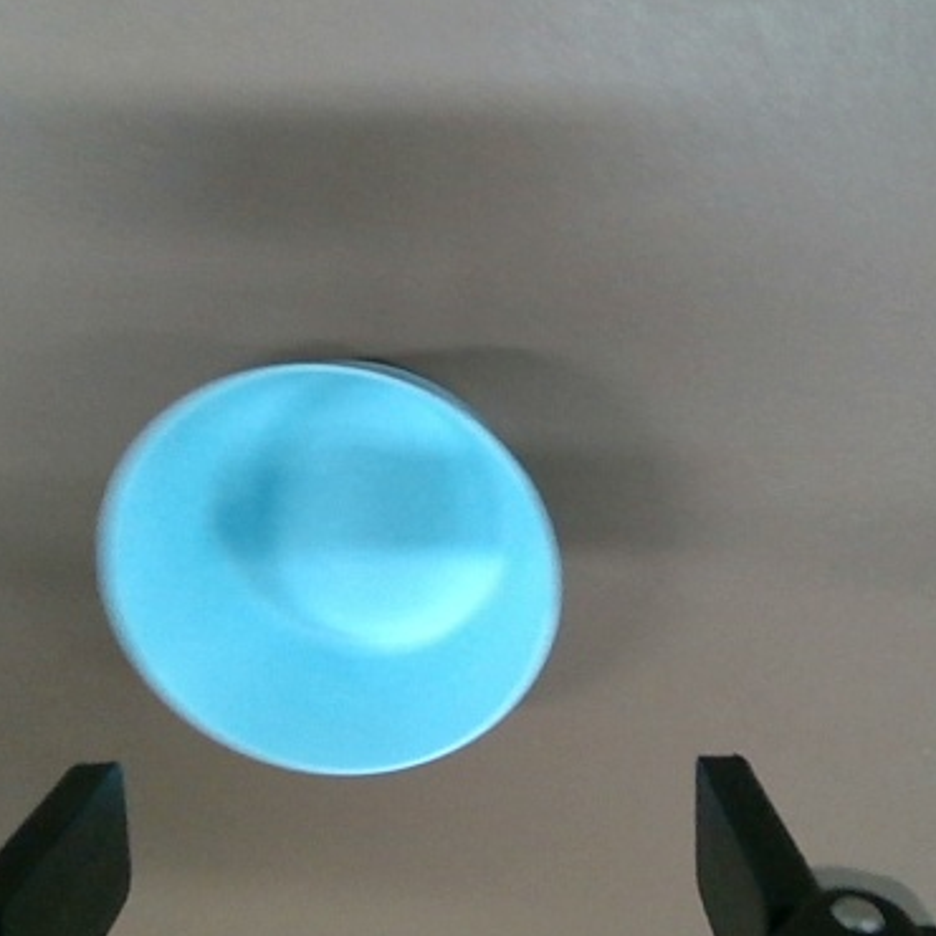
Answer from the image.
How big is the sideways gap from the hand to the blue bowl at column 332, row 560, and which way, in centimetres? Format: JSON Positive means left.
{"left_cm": 3.3}
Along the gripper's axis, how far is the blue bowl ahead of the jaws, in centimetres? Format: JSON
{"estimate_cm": 14.7}
